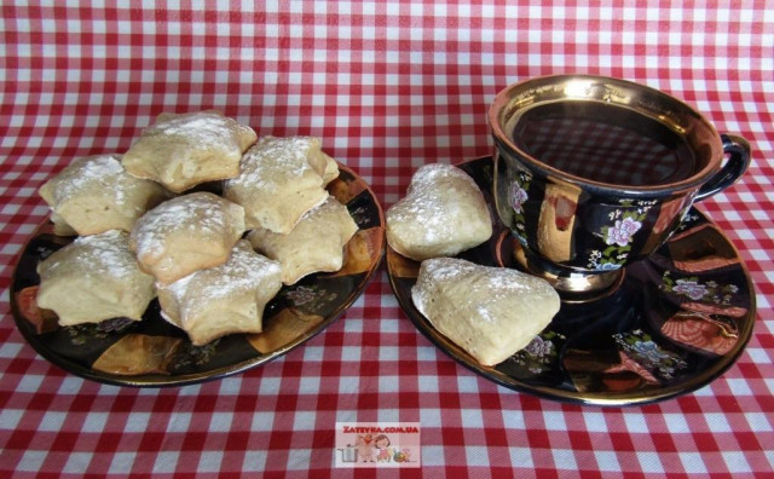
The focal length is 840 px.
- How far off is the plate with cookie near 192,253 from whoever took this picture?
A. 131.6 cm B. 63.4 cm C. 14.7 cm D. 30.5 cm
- D
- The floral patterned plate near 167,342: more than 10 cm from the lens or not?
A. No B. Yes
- B
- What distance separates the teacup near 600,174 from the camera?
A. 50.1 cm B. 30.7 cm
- B
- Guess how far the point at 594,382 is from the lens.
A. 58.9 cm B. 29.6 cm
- B
